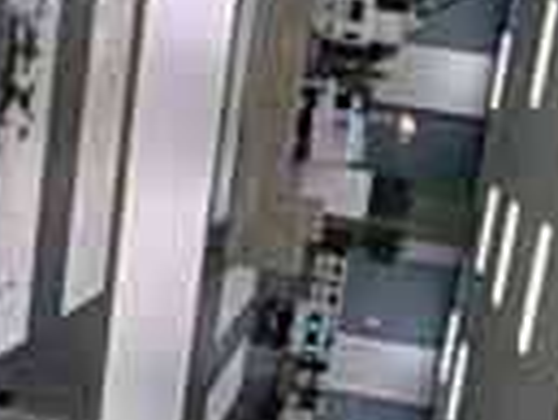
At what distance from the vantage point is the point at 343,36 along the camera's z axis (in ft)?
31.080

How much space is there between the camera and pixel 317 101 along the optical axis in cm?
950.2

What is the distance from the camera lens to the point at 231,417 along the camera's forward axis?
896.8 centimetres

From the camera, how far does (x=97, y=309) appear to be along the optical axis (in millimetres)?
3761

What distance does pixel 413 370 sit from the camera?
12.633m

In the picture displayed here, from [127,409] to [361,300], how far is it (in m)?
11.469

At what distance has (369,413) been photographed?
41.665 feet

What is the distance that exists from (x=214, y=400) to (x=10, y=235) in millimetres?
5078

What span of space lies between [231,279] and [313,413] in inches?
196.95

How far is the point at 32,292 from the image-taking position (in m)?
3.063

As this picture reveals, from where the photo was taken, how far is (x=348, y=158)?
10.001 meters

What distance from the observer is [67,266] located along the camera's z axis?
3.376 meters

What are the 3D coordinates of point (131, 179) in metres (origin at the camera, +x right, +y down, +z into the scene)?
(-0.192, -0.037, 1.239)

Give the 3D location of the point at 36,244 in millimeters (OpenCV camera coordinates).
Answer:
(-777, 117, 3030)

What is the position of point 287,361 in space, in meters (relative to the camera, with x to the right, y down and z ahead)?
(0.117, 1.996, 12.169)
